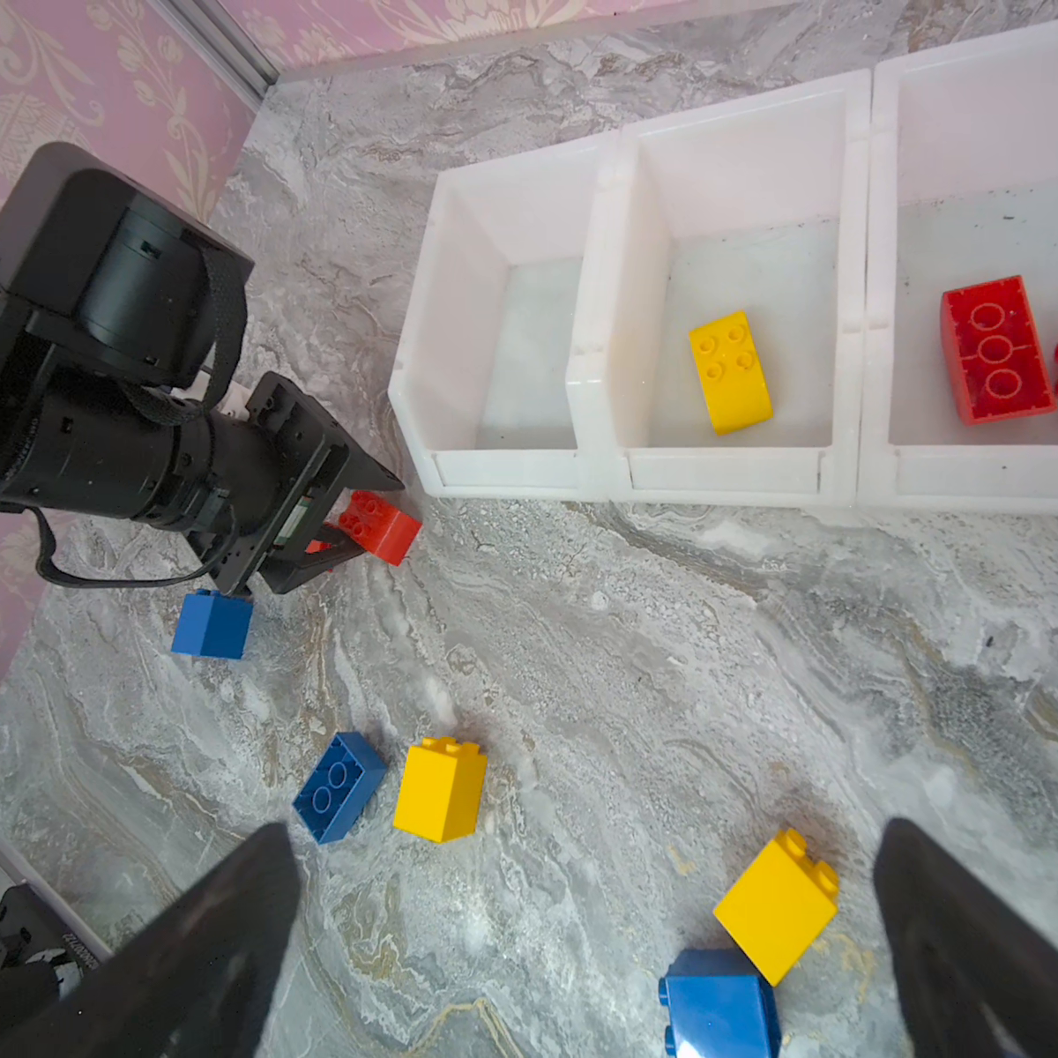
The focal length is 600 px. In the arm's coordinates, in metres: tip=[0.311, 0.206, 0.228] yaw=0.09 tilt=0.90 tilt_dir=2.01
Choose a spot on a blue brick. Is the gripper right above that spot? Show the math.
Blue brick: at (214, 619)
Spot straight below the gripper: (751, 786)
Offset right in the image ≈ -0.352 m
Offset up in the image ≈ 0.096 m
Image right, in the arm's axes = (cos(yaw), sin(yaw)) = (cos(0.09), sin(0.09)) = (0.996, 0.090)
Image up, in the arm's axes = (-sin(yaw), cos(yaw)) = (-0.090, 0.996)
Move = offset right * image right + offset up * image up = -0.352 * (0.996, 0.090) + 0.096 * (-0.090, 0.996) = (-0.359, 0.064) m
Goal = tip + move = (0.311, 0.206) + (-0.359, 0.064) = (-0.048, 0.270) m
Distance to move = sqrt((-0.359)^2 + 0.064^2) = 0.365 m
Lined up (within 0.02 m)? 0.365 >= 0.02, so no
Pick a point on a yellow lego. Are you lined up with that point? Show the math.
Yellow lego: at (778, 909)
Spot straight below the gripper: (751, 786)
Offset right in the image ≈ 0.010 m
Offset up in the image ≈ -0.041 m
Image right, in the arm's axes = (cos(yaw), sin(yaw)) = (cos(0.09), sin(0.09)) = (0.996, 0.090)
Image up, in the arm's axes = (-sin(yaw), cos(yaw)) = (-0.090, 0.996)
Move = offset right * image right + offset up * image up = 0.010 * (0.996, 0.090) + (-0.041) * (-0.090, 0.996) = (0.014, -0.040) m
Goal = tip + move = (0.311, 0.206) + (0.014, -0.040) = (0.325, 0.166) m
Distance to move = sqrt(0.014^2 + (-0.040)^2) = 0.042 m
Lined up (within 0.02 m)? 0.042 >= 0.02, so no
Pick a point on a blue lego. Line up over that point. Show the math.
Blue lego: at (349, 773)
Spot straight below the gripper: (751, 786)
Offset right in the image ≈ -0.225 m
Offset up in the image ≈ 0.004 m
Image right, in the arm's axes = (cos(yaw), sin(yaw)) = (cos(0.09), sin(0.09)) = (0.996, 0.090)
Image up, in the arm's axes = (-sin(yaw), cos(yaw)) = (-0.090, 0.996)
Move = offset right * image right + offset up * image up = -0.225 * (0.996, 0.090) + 0.004 * (-0.090, 0.996) = (-0.224, -0.016) m
Goal = tip + move = (0.311, 0.206) + (-0.224, -0.016) = (0.087, 0.190) m
Distance to move = sqrt((-0.224)^2 + (-0.016)^2) = 0.225 m
Lined up before moving (within 0.02 m)? 0.225 >= 0.02, so no
